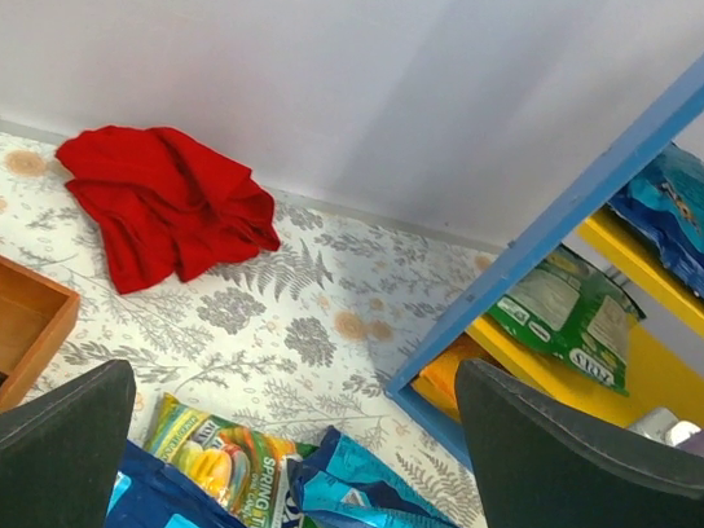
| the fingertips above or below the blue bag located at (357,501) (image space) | Above |
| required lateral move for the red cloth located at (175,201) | Left |
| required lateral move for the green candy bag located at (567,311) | Right |
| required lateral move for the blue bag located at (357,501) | Right |
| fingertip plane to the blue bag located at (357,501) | 2.4 inches |
